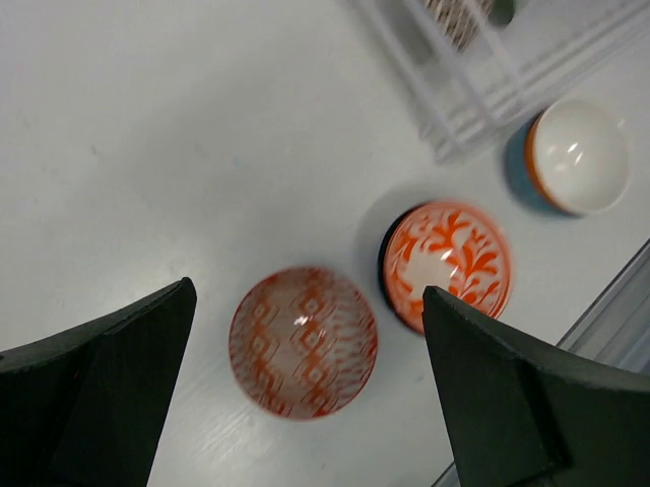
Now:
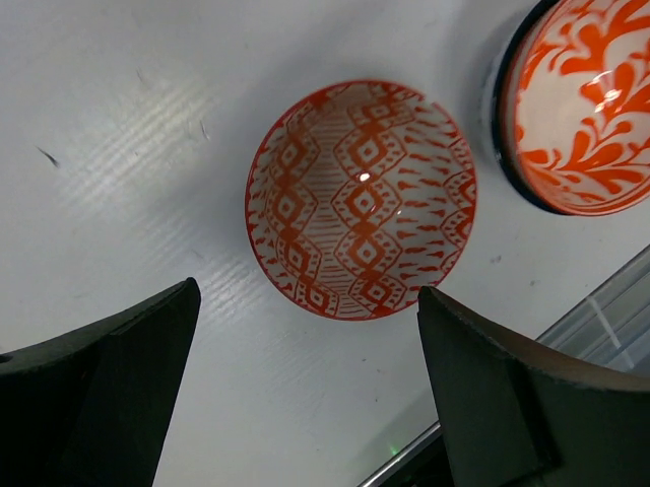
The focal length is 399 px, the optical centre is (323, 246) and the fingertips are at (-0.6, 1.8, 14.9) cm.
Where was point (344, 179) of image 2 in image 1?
[298, 324]
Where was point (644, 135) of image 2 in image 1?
[487, 285]
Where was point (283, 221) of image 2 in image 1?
[256, 354]
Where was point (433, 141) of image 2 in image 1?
[348, 298]
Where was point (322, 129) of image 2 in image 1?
[280, 293]
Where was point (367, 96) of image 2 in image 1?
[304, 274]
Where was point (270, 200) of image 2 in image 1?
[247, 340]
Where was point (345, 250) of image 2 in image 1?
[300, 373]
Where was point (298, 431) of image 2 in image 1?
out of view
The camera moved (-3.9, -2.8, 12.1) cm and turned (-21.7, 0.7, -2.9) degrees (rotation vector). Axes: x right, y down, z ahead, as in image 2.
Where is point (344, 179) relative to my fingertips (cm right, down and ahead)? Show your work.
In image 1: (298, 324)
Lens distortion: small
Without the rotation = (298, 324) rotated by (21.7, -0.7, 2.9) degrees = (293, 170)
Parallax in x = 293 − 344 = -51 px
Pixels from centre = 293 − 323 = -30 px
Depth = (focal length × move right − pixels from centre × move ahead) ÷ parallax = (399 × (-3.9) − (-30) × 12.1) ÷ (-51) = (-1556.1 − (-363)) ÷ (-51) = -1193.1 ÷ (-51) = 23.4 cm
Right of the camera = (x − centre x) × depth ÷ focal length = (344 − 323) × 23.4 ÷ 399 = 1.2 cm
Down from the camera = (y − centre y) × depth ÷ focal length = (179 − 246) × 23.4 ÷ 399 = -3.9 cm
From the fingertips = (right, down, depth) − fingertips = (1.2, -3.9, 23.4) − (-0.6, 1.8, 14.9) = (1.8, -5.7, 8.5) cm
Between the fingers? no
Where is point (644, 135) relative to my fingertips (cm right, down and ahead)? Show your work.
In image 1: (487, 285)
Lens distortion: small
Without the rotation = (487, 285) rotated by (21.7, -0.7, 2.9) degrees = (488, 140)
Parallax in x = 488 − 644 = -156 px
Pixels from centre = 488 − 323 = 165 px
Depth = (focal length × move right − pixels from centre × move ahead) ÷ parallax = (399 × (-3.9) − 165 × 12.1) ÷ (-156) = (-1556.1 − 1996.5) ÷ (-156) = -3552.6 ÷ (-156) = 22.8 cm
Right of the camera ≈ 18.6 cm
Down from the camera ≈ -6.4 cm
From the fingertips = (right, down, depth) − fingertips = (18.6, -6.4, 22.8) − (-0.6, 1.8, 14.9) = (19.2, -8.2, 7.9) cm
Between the fingers? no
